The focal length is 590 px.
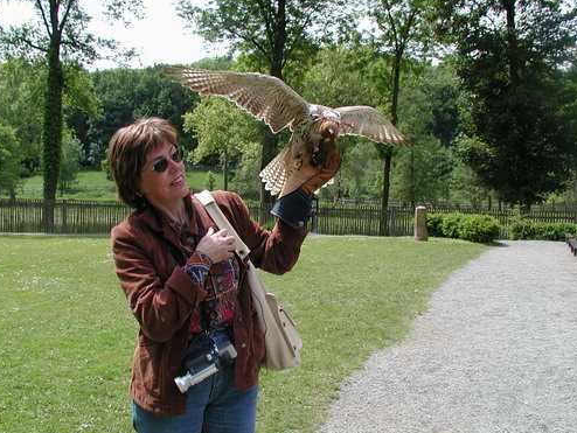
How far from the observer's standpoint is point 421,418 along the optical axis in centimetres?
539

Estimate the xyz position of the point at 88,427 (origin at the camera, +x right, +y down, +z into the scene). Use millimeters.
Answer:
(-1602, 1691, 4677)

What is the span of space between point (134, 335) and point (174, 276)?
20.1 feet

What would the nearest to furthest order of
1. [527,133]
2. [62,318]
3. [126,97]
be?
[62,318]
[527,133]
[126,97]

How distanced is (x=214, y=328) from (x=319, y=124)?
0.96 meters

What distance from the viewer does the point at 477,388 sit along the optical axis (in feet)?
20.5

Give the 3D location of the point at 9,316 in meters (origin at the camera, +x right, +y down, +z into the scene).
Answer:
(-4.03, 1.46, 8.49)

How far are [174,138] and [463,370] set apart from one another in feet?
18.9

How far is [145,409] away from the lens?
210 centimetres

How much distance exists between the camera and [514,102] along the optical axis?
105 ft

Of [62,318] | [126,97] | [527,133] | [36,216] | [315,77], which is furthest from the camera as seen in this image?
[126,97]

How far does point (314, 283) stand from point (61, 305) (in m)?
5.23

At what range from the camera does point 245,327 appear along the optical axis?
88.9 inches

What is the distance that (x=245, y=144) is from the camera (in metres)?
47.3

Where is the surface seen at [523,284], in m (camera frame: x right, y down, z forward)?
(5.35, 1.54, 13.37)

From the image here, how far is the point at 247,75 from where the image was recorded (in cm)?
286

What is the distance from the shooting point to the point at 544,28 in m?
30.0

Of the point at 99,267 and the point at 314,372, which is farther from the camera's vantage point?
the point at 99,267

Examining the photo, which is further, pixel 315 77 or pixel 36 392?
pixel 315 77

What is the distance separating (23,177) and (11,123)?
25212 mm

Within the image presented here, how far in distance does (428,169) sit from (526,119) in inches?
487

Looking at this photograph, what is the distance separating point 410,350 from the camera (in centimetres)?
774

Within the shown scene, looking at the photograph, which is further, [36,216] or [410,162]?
[410,162]
